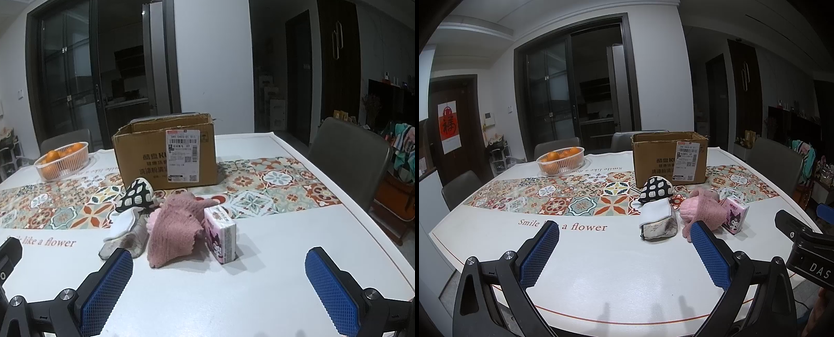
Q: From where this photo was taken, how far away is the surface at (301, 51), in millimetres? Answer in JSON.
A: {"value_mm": 2712}
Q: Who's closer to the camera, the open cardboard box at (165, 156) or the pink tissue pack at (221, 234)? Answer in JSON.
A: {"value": "pink tissue pack"}
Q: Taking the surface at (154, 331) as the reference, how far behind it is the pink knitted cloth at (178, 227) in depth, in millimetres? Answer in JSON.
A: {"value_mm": 93}
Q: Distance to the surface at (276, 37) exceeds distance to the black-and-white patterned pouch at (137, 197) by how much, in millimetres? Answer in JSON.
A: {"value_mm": 2760}
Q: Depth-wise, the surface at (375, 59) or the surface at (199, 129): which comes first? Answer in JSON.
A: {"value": "surface at (199, 129)"}
